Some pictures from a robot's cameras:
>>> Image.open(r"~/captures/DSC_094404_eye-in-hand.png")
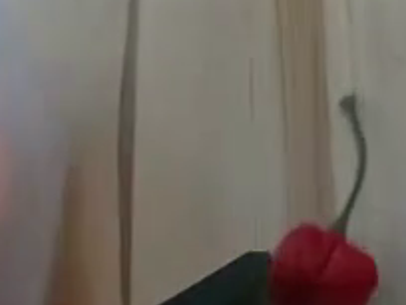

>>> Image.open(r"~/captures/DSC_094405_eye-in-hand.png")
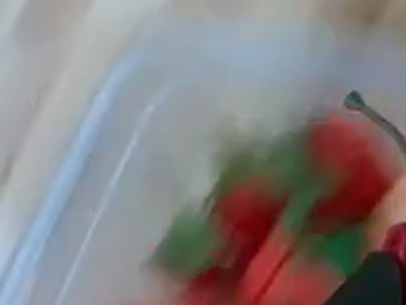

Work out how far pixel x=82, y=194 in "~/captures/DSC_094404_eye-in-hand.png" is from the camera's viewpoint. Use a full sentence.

The z-distance from the camera to pixel x=82, y=194 in "~/captures/DSC_094404_eye-in-hand.png" is 6.2 inches.

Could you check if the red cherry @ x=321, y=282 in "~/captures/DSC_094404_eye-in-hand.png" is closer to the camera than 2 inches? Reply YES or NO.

NO

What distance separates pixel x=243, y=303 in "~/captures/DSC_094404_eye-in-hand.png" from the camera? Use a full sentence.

From where the picture was taken, pixel x=243, y=303 in "~/captures/DSC_094404_eye-in-hand.png" is about 3.5 inches away.

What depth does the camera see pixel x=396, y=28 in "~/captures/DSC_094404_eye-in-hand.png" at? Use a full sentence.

Seen from the camera, pixel x=396, y=28 in "~/captures/DSC_094404_eye-in-hand.png" lies at a depth of 5.7 inches.

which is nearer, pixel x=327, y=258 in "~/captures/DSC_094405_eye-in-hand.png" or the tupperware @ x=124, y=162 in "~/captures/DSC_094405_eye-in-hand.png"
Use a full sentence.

Measured from the camera, the closer of pixel x=327, y=258 in "~/captures/DSC_094405_eye-in-hand.png" and the tupperware @ x=124, y=162 in "~/captures/DSC_094405_eye-in-hand.png" is pixel x=327, y=258 in "~/captures/DSC_094405_eye-in-hand.png".

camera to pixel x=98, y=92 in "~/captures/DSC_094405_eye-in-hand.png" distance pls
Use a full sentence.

The distance between the lens and pixel x=98, y=92 in "~/captures/DSC_094405_eye-in-hand.png" is 13.0 inches.

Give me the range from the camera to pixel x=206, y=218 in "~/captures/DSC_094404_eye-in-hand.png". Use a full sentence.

Pixel x=206, y=218 in "~/captures/DSC_094404_eye-in-hand.png" has a depth from the camera of 5.7 inches.

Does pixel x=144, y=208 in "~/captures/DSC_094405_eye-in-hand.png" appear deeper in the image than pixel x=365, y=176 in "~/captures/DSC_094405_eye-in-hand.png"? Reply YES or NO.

YES

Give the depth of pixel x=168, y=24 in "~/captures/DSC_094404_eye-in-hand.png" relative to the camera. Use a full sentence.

From the lens, pixel x=168, y=24 in "~/captures/DSC_094404_eye-in-hand.png" is about 6.4 inches away.

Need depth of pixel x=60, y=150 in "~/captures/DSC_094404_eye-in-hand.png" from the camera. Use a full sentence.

The camera sees pixel x=60, y=150 in "~/captures/DSC_094404_eye-in-hand.png" at a depth of 6.3 inches.

